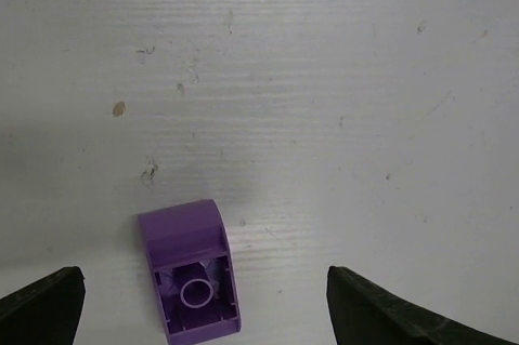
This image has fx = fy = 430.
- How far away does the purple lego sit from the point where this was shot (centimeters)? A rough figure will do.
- Roughly 16 cm
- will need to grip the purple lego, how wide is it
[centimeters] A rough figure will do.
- Roughly 3 cm
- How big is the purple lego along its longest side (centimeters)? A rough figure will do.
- Roughly 6 cm
